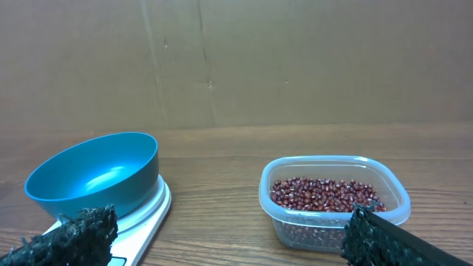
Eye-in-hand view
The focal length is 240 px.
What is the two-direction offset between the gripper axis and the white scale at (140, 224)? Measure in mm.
126 mm to the left, 174 mm down
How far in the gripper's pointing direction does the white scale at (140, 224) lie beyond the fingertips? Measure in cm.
Approx. 16.6 cm
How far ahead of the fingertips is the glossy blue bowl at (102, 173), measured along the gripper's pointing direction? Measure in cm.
Approx. 25.9 cm
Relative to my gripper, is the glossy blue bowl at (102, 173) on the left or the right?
Left
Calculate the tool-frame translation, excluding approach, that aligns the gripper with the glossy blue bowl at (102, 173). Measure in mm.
222 mm to the left, 156 mm down
